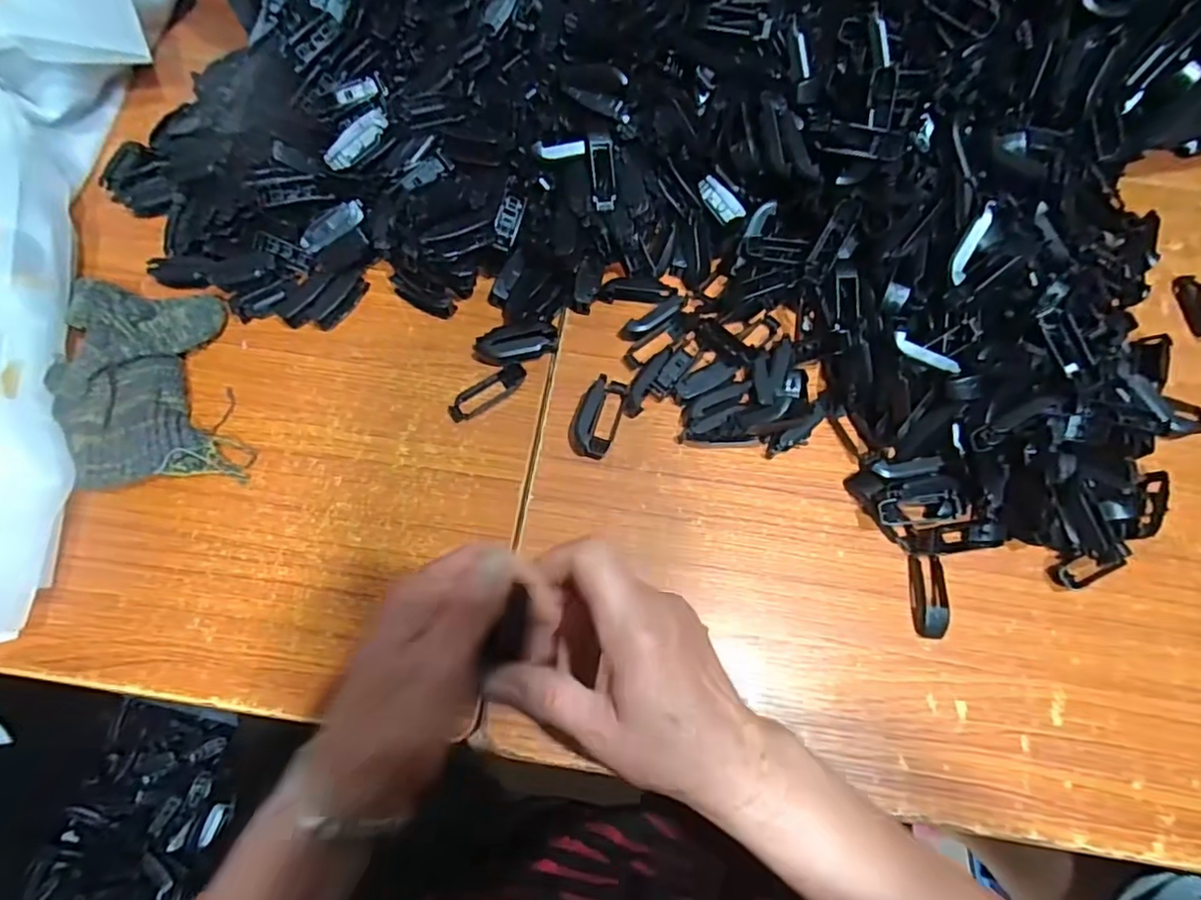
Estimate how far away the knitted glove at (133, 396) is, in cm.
39.4
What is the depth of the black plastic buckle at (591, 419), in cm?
40.4
